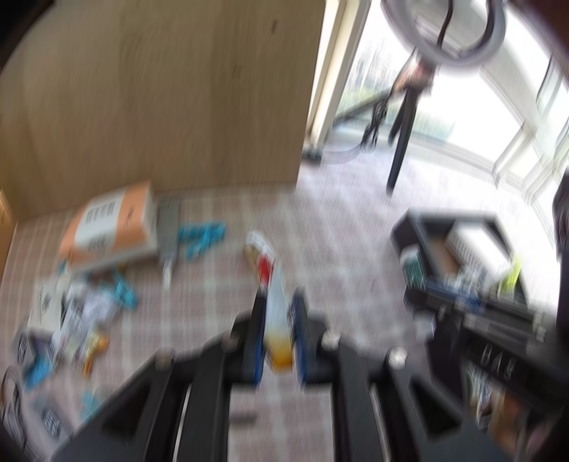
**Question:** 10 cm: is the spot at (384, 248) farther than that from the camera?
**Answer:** yes

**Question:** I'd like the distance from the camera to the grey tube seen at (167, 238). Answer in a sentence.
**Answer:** The grey tube seen at (167, 238) lies at roughly 21.5 cm from the camera.

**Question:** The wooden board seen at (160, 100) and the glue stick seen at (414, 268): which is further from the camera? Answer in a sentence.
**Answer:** Ranking the wooden board seen at (160, 100) and the glue stick seen at (414, 268) by depth, the farther comes out as the wooden board.

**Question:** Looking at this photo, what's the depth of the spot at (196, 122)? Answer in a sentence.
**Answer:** From the lens, the spot at (196, 122) is about 19.8 cm away.

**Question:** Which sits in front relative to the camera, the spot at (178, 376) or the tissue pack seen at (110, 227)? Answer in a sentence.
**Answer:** Of the tissue pack seen at (110, 227) and the spot at (178, 376), the one nearer the lens is the spot at (178, 376).

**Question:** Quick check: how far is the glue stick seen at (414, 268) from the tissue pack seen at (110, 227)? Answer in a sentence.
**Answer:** Going straight from the glue stick seen at (414, 268) to the tissue pack seen at (110, 227) covers 25.8 cm.

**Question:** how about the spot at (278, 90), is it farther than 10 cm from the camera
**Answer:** yes

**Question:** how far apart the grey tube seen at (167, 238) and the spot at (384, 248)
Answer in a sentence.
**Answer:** The segment joining the grey tube seen at (167, 238) and the spot at (384, 248) has a length of 26.3 cm.

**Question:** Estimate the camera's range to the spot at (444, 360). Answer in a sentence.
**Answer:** From the look of it, the spot at (444, 360) is 16.8 cm from the camera.

